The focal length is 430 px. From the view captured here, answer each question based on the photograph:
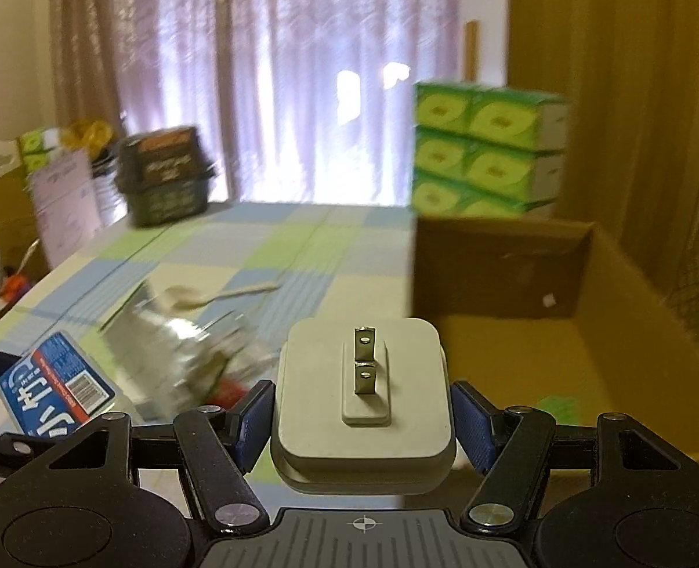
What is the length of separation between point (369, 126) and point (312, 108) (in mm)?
240

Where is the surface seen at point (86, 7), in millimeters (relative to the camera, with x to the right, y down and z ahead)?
(-1216, -1264, 1418)

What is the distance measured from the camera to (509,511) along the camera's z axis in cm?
5.6

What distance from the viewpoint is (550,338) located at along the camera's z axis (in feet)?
1.549

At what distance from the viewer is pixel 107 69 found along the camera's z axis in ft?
5.150

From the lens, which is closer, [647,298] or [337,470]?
[337,470]

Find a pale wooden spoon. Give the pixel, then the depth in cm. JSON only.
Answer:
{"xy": [214, 296], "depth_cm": 57.1}

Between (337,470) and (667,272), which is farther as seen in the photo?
(667,272)

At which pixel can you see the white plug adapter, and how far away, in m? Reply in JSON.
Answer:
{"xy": [362, 401], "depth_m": 0.122}

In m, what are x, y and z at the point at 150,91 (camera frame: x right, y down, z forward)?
(-0.855, -0.818, 1.591)

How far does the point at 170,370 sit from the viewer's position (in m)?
0.346

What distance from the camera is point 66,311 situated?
541mm

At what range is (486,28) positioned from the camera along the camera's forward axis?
2.915 ft

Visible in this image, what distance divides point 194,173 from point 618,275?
72.7 centimetres

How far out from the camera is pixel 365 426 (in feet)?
0.390

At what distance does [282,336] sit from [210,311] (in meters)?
0.115

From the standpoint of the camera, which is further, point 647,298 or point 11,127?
point 11,127

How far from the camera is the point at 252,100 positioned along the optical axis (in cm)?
158.6

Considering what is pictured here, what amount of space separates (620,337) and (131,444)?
420 millimetres
